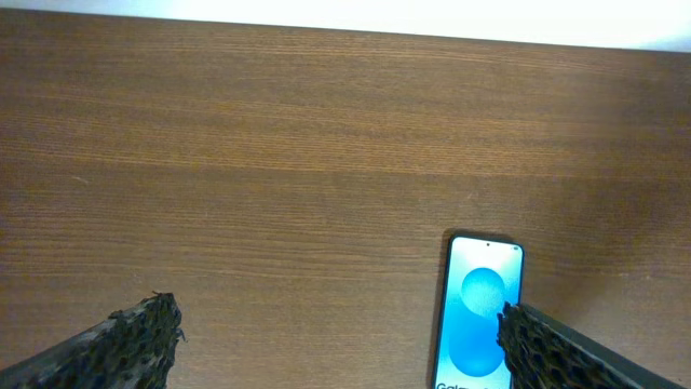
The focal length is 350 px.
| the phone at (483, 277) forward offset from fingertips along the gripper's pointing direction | 20.3 centimetres |
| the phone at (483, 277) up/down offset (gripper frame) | Down 15.2 centimetres |
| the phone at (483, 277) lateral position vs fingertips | Right 13.5 centimetres |
